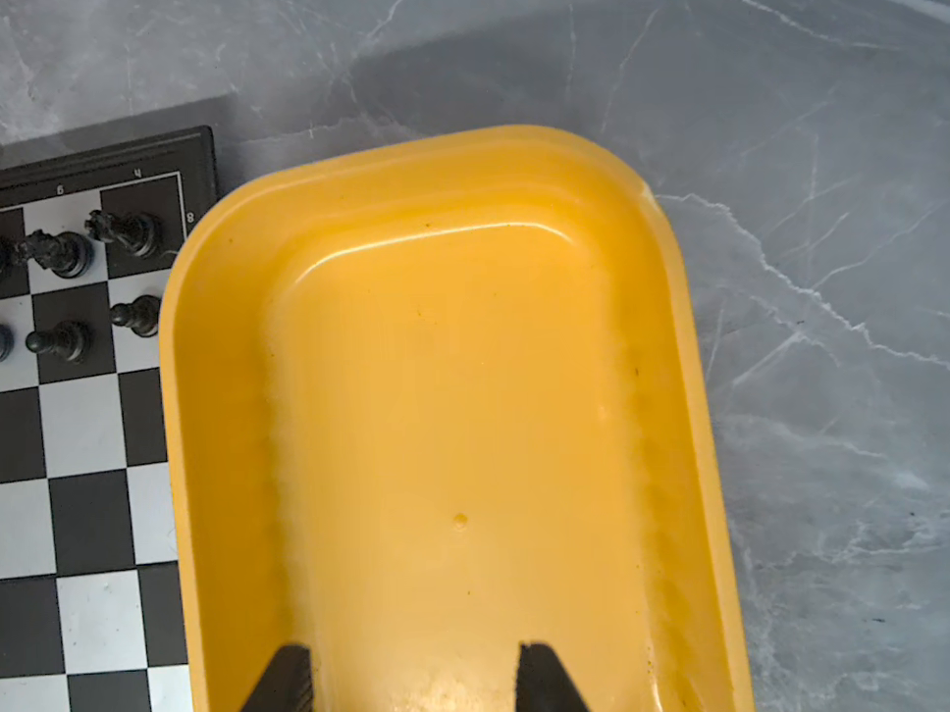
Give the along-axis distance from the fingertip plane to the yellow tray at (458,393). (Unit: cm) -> 15.3 centimetres
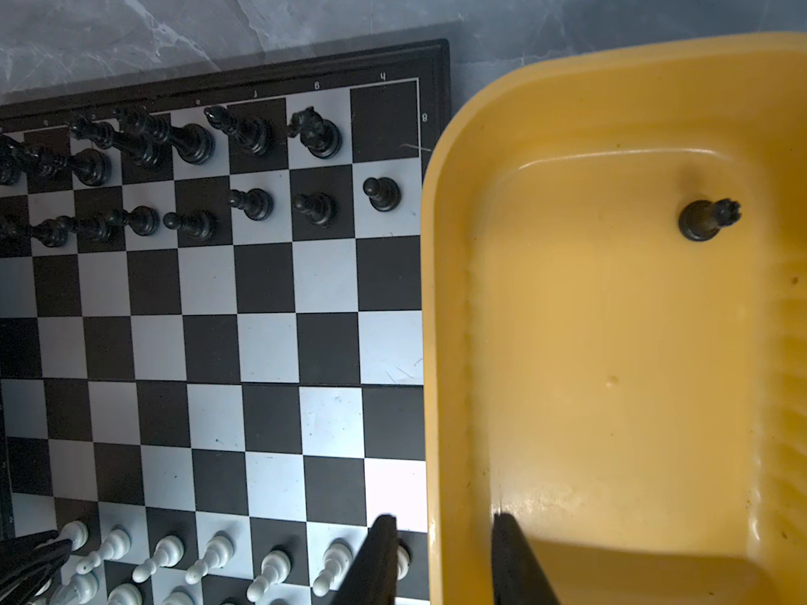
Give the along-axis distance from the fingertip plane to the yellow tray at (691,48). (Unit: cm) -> 9.3 centimetres
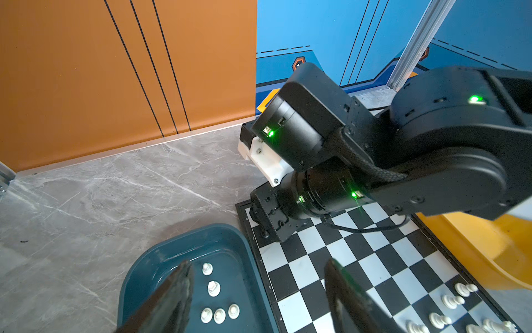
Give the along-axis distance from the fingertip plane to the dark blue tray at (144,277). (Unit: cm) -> 10.8 centimetres
